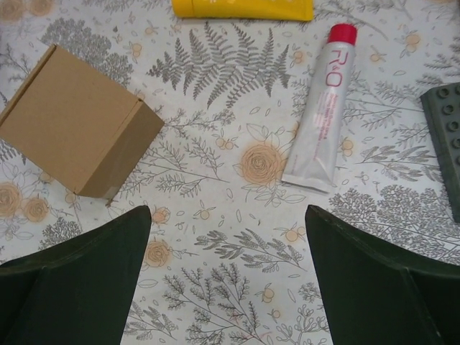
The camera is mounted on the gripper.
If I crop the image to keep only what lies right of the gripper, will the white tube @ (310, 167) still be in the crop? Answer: yes
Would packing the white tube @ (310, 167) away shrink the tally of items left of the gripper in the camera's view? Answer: no
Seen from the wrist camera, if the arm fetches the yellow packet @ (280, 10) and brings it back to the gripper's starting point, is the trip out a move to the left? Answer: no
